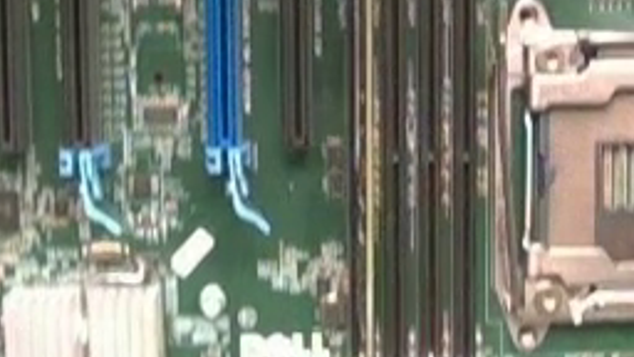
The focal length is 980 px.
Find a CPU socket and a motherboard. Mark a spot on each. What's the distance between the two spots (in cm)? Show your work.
CPU socket: pixel (620, 149), depth ≈ 28.8 cm
Motherboard: pixel (395, 70), depth ≈ 28.5 cm
Gap in the image plane ≈ 7.1 cm
Depth gap = 28.8 - 28.5 = 0.3 cm
Straight-line distance = √(gap in the image plane² + depth gap²) = √(7.1² + 0.3²) = 7.1 cm
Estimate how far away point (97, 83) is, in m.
0.280
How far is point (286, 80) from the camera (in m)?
0.282
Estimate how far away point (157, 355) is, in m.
0.281
